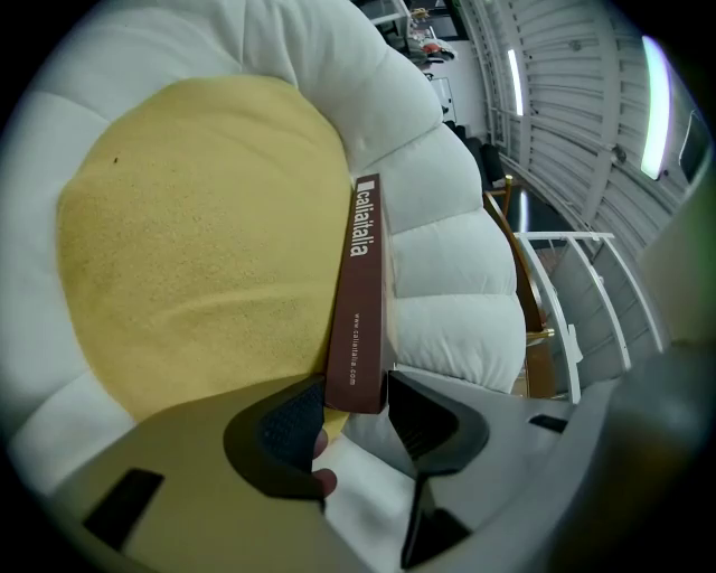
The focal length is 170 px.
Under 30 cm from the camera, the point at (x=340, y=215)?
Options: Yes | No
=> Yes
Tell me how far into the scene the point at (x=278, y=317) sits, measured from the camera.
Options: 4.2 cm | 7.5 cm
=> 7.5 cm
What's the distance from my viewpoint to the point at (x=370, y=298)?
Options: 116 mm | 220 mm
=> 116 mm
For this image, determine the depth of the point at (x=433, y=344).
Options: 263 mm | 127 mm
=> 263 mm
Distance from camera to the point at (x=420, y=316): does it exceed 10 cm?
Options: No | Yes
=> Yes
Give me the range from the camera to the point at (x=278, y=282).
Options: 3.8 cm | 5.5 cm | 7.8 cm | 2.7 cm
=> 7.8 cm
